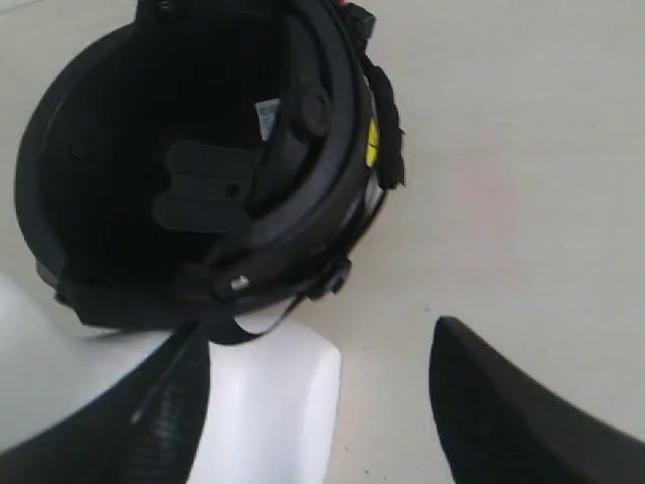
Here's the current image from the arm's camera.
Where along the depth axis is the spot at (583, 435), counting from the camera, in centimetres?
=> 7.1
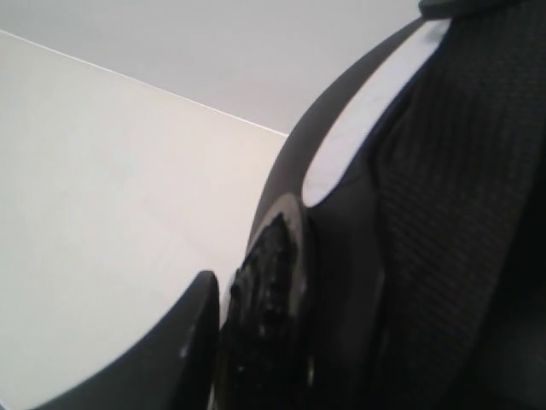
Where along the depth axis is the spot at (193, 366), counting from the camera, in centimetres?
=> 7.9
